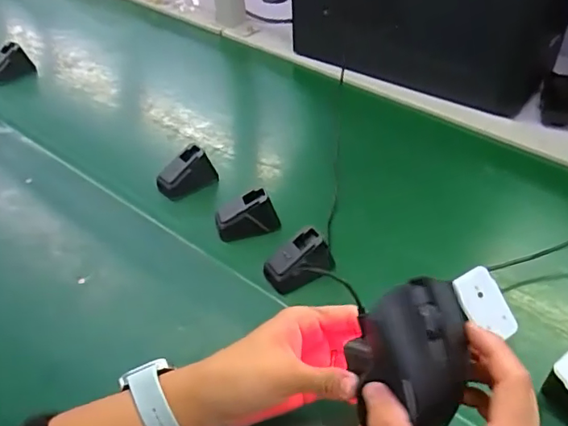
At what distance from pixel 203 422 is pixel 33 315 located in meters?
0.27

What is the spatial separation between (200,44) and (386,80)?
367 mm

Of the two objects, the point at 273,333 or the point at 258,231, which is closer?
the point at 273,333

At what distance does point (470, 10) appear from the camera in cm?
73.0

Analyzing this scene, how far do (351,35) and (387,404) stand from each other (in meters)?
0.66

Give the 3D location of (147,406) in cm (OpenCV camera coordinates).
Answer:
(-9.8, 14.0, 37.6)

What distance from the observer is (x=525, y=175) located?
638mm

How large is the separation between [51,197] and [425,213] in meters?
0.47

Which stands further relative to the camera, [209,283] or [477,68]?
[477,68]

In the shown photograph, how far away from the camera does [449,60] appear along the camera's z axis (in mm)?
778

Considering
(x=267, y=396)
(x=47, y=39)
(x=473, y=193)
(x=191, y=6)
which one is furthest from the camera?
(x=47, y=39)

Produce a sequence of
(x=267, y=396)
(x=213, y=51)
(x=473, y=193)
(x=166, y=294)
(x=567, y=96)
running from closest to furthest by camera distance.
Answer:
1. (x=267, y=396)
2. (x=166, y=294)
3. (x=473, y=193)
4. (x=567, y=96)
5. (x=213, y=51)

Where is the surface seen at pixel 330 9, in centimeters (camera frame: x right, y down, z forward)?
(7.4, -30.5, 86.4)

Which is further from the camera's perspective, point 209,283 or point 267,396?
point 209,283

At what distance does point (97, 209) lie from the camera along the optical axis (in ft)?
2.12

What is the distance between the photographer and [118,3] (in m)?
1.17

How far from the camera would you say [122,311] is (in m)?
0.56

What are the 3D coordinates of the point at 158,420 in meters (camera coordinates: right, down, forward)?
(-0.090, 0.149, 0.371)

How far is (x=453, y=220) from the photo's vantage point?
2.227ft

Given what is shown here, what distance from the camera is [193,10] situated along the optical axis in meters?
1.10

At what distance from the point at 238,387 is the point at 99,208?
1.182 feet

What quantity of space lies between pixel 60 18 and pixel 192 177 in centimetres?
74.0

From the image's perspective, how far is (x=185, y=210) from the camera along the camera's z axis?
0.66 metres
